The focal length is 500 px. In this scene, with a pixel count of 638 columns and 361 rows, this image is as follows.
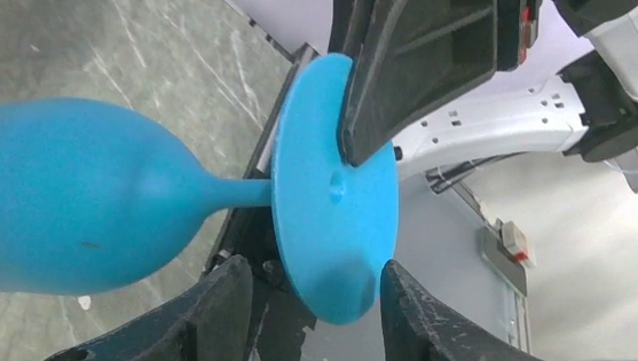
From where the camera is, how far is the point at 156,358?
7.5 cm

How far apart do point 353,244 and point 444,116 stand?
32.6 cm

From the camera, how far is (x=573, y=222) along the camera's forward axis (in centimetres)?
110.3

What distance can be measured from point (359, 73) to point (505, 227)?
85.0cm

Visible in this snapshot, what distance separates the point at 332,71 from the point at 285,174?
0.116 ft

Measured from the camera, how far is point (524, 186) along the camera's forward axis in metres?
1.040

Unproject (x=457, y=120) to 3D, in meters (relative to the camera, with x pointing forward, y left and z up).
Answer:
(0.447, -0.126, 0.053)

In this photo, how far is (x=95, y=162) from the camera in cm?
14.5

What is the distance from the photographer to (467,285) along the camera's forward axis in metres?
0.744

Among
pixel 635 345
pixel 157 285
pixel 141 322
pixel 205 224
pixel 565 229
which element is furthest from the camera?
pixel 635 345

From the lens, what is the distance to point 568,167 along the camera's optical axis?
99.3 cm

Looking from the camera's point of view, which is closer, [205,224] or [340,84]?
[340,84]

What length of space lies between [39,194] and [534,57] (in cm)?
66.2

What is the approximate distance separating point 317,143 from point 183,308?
0.057m

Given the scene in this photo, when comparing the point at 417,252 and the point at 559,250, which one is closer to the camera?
the point at 417,252

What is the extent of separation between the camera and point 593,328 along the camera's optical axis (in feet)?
4.699

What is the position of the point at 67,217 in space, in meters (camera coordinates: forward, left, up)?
(0.143, 0.072, -0.011)

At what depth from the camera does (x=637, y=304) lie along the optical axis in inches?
51.67

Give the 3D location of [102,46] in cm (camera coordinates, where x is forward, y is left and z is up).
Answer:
(46.8, 19.9, 12.3)

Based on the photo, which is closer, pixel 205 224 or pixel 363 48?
pixel 363 48

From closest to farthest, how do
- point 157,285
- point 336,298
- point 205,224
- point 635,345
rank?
point 336,298
point 157,285
point 205,224
point 635,345

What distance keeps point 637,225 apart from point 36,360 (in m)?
1.177

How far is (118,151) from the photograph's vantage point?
5.81 inches
